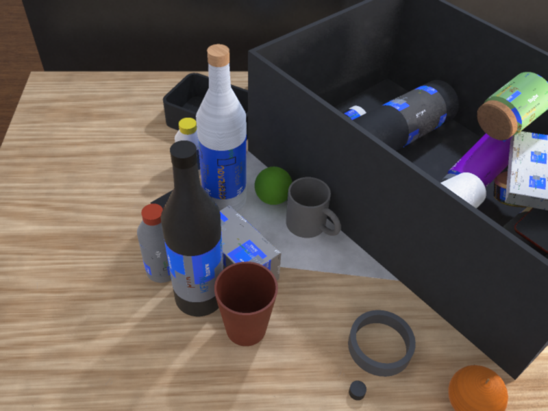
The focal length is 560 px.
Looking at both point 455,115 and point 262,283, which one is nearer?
point 262,283

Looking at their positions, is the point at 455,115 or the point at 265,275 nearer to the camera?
the point at 265,275

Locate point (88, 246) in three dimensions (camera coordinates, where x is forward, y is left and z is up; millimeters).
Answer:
(908, 302, -67)

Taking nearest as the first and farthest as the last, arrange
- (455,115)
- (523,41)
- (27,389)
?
1. (27,389)
2. (523,41)
3. (455,115)

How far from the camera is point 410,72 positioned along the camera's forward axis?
1.185 metres

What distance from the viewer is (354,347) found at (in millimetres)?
778

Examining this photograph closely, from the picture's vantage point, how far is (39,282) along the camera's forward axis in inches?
33.80

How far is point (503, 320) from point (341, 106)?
1.918 ft

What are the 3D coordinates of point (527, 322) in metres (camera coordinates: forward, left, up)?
(0.707, -0.322, -0.148)

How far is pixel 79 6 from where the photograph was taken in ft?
3.998

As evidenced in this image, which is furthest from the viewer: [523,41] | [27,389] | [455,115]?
[455,115]

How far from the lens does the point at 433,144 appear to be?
1102 millimetres

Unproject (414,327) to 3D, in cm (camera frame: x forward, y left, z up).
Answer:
(83.1, -20.9, -18.1)

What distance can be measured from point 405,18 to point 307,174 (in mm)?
426

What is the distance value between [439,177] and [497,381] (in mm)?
431

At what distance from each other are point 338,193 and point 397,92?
41.7cm

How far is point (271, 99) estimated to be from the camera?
3.035 ft

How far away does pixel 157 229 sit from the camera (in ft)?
2.589

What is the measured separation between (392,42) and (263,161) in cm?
39.4

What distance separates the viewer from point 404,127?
39.50 inches

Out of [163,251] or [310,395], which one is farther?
[163,251]

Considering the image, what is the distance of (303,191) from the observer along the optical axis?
37.21 inches

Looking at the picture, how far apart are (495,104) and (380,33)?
13.86 inches
